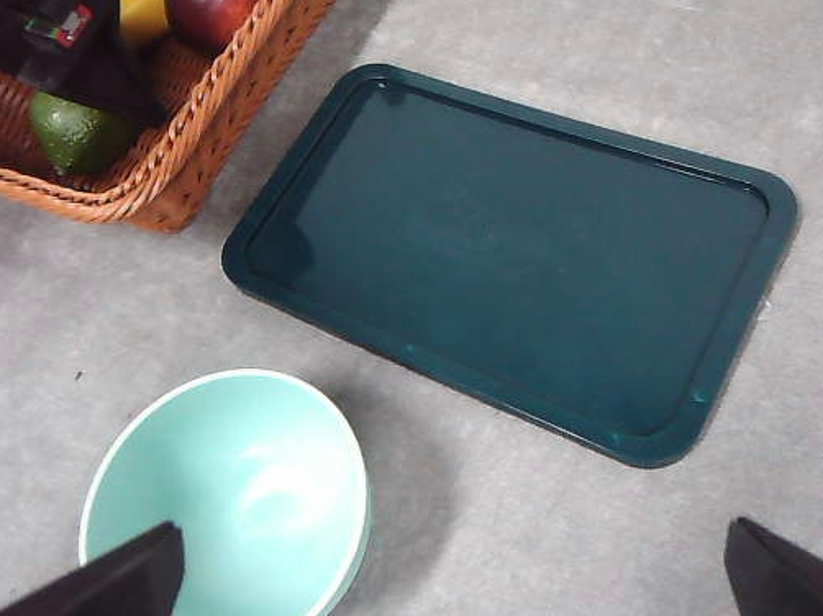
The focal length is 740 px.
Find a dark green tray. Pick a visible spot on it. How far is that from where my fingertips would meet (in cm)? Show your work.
Where the fingertips would meet: pixel (459, 544), depth ≈ 12.3 cm
Dark green tray: pixel (523, 254), depth ≈ 37.4 cm
Ahead = object depth − fingertip depth = 37.4 − 12.3 = 25.1 cm
Right of the fingertips ≈ 3.4 cm
Down from the fingertips ≈ -8.7 cm
Total distance = √(ahead² + right² + down²) = √(25.1² + 3.4² + (-8.7)²) = 26.8 cm
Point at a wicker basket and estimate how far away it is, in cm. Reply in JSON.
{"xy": [181, 158], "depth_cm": 37.4}
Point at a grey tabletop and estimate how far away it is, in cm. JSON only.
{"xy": [572, 598], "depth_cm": 30.7}
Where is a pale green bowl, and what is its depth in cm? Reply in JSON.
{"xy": [230, 518], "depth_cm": 34.4}
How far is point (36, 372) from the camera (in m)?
0.406
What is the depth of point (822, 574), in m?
0.100
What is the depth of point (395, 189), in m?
0.407
